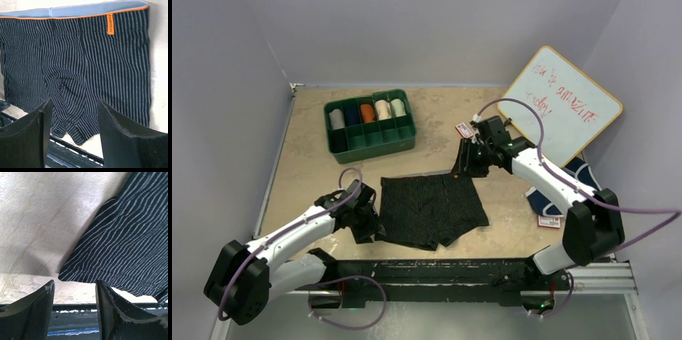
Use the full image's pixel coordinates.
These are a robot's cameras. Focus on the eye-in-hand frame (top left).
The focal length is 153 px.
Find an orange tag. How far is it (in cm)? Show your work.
Position in the image: (110, 23)
Endpoints: (109, 13), (111, 35)
Apparent size = sqrt((111 - 109)^2 + (35 - 13)^2) = 22 px
Actual size: about 2.9 cm
Distance from the camera = focal length * actual size / apparent size = 153 * 2.9 / 22 = 20.2 cm
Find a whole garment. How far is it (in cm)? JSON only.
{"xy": [75, 63], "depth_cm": 27.1}
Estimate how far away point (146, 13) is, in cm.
18.6
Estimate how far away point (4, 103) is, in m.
0.375
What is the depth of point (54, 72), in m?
0.305
